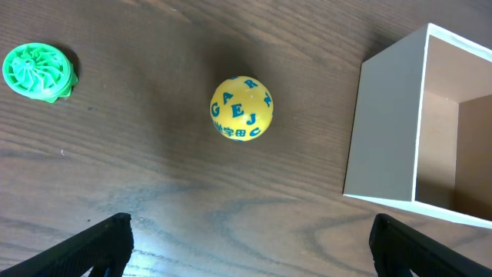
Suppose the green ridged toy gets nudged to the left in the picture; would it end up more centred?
no
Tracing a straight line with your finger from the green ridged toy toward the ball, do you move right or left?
right
